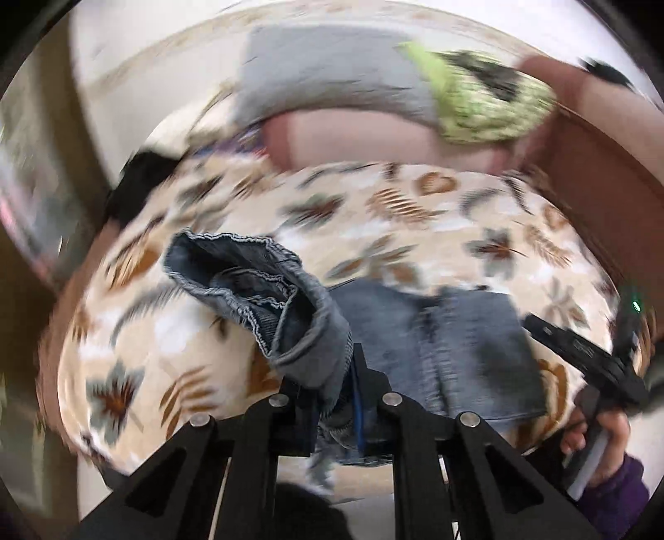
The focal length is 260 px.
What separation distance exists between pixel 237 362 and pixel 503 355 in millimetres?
358

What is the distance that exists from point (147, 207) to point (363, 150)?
649 millimetres

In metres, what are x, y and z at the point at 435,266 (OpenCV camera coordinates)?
(0.178, -0.032, 0.409)

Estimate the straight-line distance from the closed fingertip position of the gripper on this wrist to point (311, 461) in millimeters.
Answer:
192

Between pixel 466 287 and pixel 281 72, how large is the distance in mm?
697

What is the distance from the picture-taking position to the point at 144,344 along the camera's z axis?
0.307 metres

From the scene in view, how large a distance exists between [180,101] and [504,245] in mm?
1195

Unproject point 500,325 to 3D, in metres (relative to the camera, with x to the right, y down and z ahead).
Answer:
(0.251, 0.059, 0.315)

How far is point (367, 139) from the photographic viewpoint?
636 millimetres

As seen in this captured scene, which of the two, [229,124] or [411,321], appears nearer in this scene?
[411,321]

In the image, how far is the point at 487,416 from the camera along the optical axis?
237 mm

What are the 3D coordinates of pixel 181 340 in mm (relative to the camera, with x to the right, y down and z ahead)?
(-215, 79, 316)

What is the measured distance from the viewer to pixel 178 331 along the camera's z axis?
0.326 metres

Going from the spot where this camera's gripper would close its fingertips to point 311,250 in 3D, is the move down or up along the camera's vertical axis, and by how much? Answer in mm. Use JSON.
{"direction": "up", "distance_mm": 96}

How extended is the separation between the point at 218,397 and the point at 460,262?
0.434 metres

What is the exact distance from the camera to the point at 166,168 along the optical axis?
618 millimetres

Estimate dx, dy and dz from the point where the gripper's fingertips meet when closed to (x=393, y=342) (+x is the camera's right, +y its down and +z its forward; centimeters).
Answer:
(7.8, 3.5, 17.6)

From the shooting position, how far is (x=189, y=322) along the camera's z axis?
1.108 ft

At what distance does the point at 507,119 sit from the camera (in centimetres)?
48.1

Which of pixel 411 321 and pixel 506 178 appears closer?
pixel 411 321

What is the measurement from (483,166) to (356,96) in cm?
45.7

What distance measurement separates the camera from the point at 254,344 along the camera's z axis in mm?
318

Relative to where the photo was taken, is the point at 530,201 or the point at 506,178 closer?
the point at 530,201

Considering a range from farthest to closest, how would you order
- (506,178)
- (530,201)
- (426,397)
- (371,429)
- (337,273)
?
1. (506,178)
2. (530,201)
3. (337,273)
4. (426,397)
5. (371,429)

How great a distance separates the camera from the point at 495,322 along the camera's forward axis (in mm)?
319

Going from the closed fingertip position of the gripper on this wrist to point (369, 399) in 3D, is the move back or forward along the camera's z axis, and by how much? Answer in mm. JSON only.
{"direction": "back", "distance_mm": 49}

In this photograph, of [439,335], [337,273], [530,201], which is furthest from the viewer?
[530,201]
